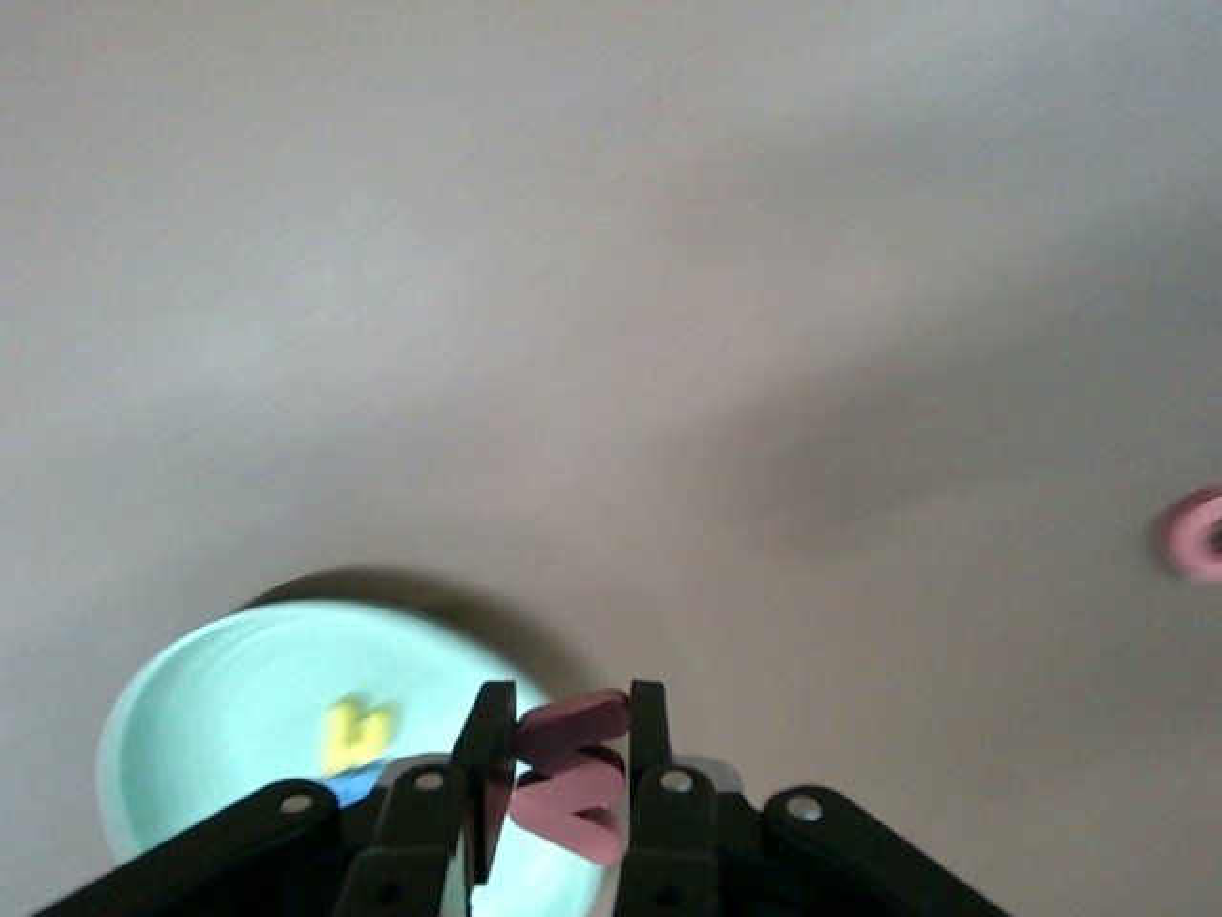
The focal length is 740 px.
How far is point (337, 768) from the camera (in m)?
0.30
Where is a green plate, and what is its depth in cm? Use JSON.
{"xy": [210, 717], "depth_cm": 30.6}
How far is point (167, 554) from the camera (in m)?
0.29
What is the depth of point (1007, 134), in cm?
22.7
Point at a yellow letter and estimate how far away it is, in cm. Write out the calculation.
Pixel: (356, 734)
Edge pixels: (351, 766), (364, 700)
Size in the image = √((364 − 351)² + (766 − 700)²) = 67 px
Actual size ≈ 2.9 cm
Depth = focal length × actual size ÷ size in the image = 740 × 2.9 ÷ 67 = 32.0 cm
